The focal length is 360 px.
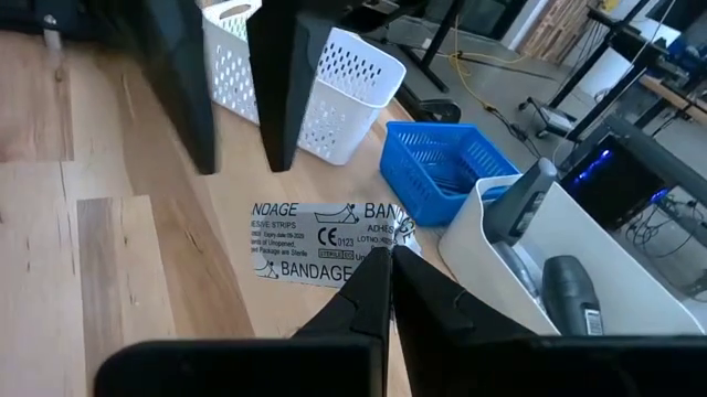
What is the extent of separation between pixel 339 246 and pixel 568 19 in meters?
5.921

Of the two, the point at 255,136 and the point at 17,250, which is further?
the point at 255,136

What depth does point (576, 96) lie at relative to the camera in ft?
11.935

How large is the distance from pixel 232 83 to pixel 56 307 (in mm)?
237

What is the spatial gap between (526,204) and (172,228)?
29.4cm

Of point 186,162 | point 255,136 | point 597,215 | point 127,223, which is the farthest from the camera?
point 597,215

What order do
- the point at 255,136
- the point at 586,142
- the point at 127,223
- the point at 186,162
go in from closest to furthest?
the point at 127,223 → the point at 186,162 → the point at 255,136 → the point at 586,142

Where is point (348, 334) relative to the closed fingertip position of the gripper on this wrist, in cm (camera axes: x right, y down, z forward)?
(-1.2, 0.4, -5.1)

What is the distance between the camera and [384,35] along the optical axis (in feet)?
11.025

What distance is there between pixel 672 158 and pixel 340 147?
8.737 ft

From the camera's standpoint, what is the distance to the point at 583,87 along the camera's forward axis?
358.2cm

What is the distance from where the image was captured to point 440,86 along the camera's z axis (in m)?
3.048

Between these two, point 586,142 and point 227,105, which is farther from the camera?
point 586,142

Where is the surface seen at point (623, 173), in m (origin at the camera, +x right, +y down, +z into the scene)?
(1.711, -0.157, 2.306)

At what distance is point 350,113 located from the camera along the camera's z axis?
0.332 metres

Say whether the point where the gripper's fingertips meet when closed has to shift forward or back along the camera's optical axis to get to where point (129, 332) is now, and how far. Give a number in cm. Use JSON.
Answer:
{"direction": "forward", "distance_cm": 9.6}

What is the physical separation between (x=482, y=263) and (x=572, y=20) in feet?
18.949

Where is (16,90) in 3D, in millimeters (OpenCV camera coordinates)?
(-281, -87, 290)

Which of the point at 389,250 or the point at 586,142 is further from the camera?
the point at 586,142

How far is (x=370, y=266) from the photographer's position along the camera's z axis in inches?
3.51

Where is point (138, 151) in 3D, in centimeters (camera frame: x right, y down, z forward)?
(-18.5, -3.9, 29.7)

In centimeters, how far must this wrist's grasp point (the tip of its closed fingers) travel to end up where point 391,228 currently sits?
0.9

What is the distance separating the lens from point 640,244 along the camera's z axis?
2494 mm

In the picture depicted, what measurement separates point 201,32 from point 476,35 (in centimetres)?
530.5

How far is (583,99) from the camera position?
359.2cm

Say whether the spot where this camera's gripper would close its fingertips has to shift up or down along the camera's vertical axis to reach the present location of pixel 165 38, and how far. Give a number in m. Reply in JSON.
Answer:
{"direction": "up", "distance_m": 0.064}

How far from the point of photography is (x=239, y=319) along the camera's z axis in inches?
9.25
